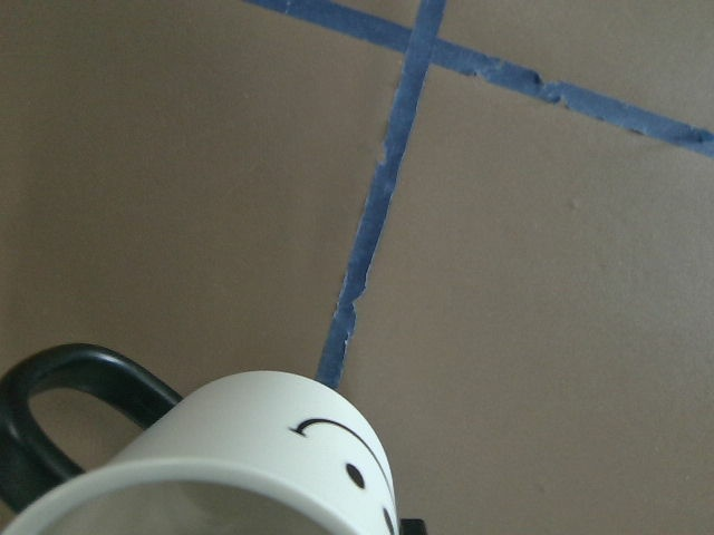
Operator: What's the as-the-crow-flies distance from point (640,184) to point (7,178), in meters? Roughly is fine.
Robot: Best guess: 0.25 m.
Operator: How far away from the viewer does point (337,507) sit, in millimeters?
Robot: About 96 mm from the camera.
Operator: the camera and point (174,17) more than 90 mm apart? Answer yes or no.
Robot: yes
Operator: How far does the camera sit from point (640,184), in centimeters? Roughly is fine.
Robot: About 22 cm.
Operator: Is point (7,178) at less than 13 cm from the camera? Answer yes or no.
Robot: no
